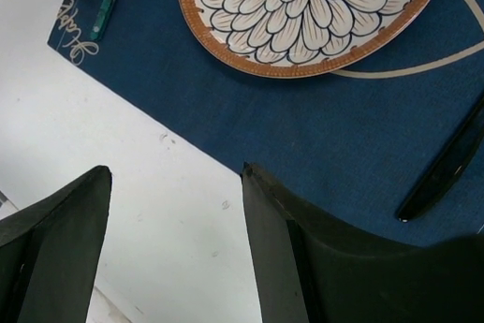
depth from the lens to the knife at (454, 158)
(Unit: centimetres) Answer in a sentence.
It's roughly 25.0 cm from the lens.
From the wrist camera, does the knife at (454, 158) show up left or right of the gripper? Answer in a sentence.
I'd say right.
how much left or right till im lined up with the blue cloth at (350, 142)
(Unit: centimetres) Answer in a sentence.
It comes to 12.9 cm to the right.
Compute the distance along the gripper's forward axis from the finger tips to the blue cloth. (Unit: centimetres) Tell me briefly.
8.8 cm in the pointing direction.
